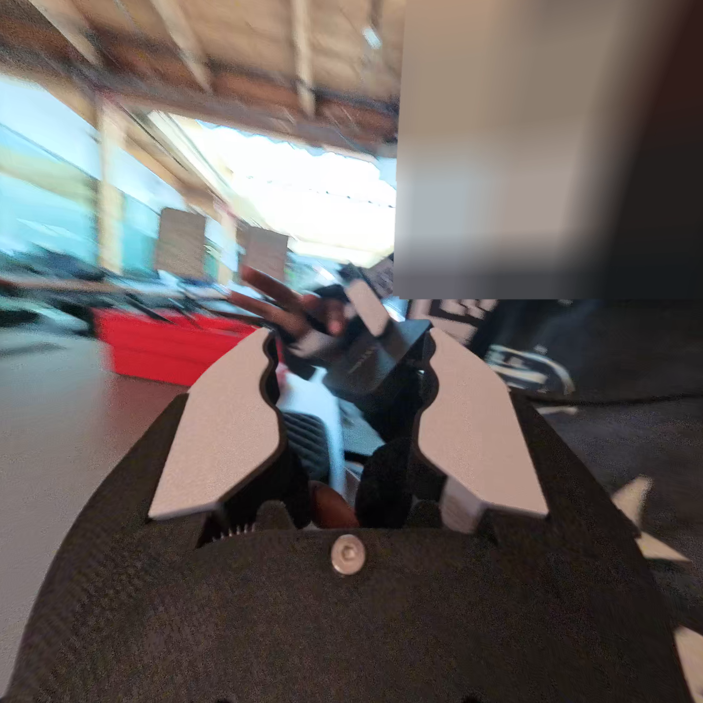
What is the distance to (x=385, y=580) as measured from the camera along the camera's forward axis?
0.152 ft

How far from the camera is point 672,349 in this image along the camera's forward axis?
160 mm

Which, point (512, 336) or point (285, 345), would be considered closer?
point (285, 345)

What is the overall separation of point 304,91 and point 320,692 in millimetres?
4506

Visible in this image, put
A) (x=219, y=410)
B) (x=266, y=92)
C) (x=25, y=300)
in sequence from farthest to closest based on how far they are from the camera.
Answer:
(x=266, y=92) → (x=25, y=300) → (x=219, y=410)

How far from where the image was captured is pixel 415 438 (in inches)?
2.94

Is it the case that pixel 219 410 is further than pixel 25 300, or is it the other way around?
pixel 25 300

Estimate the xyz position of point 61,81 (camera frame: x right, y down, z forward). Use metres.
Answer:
(-3.478, -3.241, 3.535)

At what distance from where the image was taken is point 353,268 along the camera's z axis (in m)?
0.235

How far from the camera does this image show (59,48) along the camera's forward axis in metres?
3.481

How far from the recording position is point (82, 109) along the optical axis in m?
4.633

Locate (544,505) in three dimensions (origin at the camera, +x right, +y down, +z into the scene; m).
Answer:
(0.039, 0.031, 0.060)

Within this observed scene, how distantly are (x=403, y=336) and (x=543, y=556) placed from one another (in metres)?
0.124

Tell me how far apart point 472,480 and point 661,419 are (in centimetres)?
15.8

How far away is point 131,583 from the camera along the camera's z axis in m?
0.049

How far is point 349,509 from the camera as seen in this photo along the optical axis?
0.554ft

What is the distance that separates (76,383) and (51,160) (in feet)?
20.462

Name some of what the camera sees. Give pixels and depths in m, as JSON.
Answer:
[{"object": "brown table", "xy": [57, 418], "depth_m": 0.333}, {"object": "red box", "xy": [163, 346], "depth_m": 0.482}, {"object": "switch", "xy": [376, 357], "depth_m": 0.166}]
